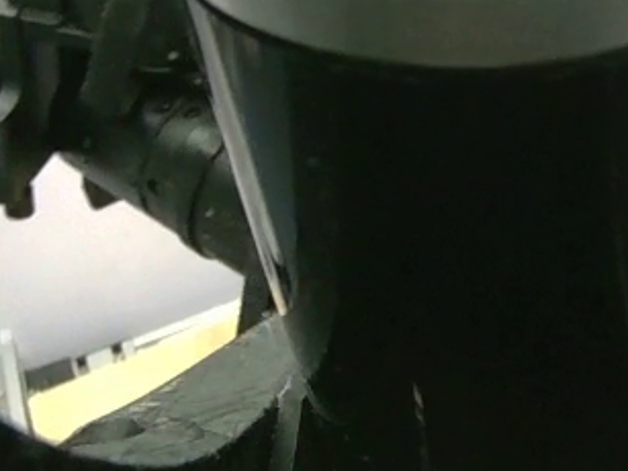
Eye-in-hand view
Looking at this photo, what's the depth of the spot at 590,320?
~0.076 meters

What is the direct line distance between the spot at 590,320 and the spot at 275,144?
~0.031 meters

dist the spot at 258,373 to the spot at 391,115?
~0.056 meters

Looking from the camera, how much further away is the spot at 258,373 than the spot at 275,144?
~0.041 meters

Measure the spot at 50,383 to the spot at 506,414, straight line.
~0.771 meters

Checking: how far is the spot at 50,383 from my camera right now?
~0.813 meters

